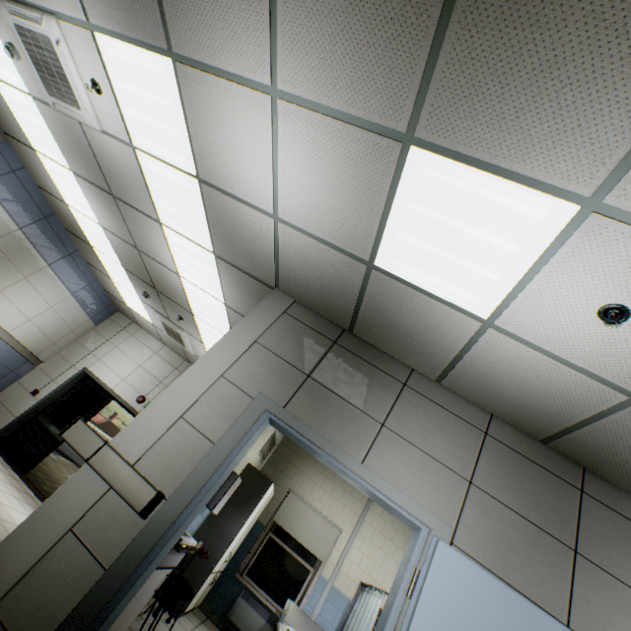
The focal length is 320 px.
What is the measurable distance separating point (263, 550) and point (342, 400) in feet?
17.4

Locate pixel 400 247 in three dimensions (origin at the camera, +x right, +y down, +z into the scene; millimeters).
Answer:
(640, -507, 2369)

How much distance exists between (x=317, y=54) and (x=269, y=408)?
2.58 metres

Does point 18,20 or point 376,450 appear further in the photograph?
point 18,20

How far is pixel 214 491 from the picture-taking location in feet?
8.29

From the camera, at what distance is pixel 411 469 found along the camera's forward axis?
2.62 m

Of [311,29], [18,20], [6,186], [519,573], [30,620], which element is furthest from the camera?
[6,186]

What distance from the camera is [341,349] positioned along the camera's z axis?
3.29 metres

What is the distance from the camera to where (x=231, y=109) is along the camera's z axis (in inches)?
96.2

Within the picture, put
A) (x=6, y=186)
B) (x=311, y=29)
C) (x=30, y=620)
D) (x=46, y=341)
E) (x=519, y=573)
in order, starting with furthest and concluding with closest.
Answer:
(x=46, y=341), (x=6, y=186), (x=519, y=573), (x=30, y=620), (x=311, y=29)

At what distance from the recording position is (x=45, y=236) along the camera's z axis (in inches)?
268

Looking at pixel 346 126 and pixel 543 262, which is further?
pixel 346 126

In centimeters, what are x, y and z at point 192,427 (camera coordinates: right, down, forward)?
(-104, 95, 268)

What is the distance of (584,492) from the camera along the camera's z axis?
2631mm

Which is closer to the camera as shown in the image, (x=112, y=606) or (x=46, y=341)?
(x=112, y=606)

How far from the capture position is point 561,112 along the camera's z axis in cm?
143

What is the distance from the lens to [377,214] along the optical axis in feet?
7.55

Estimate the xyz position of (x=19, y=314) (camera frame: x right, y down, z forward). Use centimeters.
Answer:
(-669, -3, 712)

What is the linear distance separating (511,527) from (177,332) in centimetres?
660

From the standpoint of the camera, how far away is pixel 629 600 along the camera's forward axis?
7.27 feet

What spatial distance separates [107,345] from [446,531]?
9.19 m

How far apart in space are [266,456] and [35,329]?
634cm

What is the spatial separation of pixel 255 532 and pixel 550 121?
24.8 ft
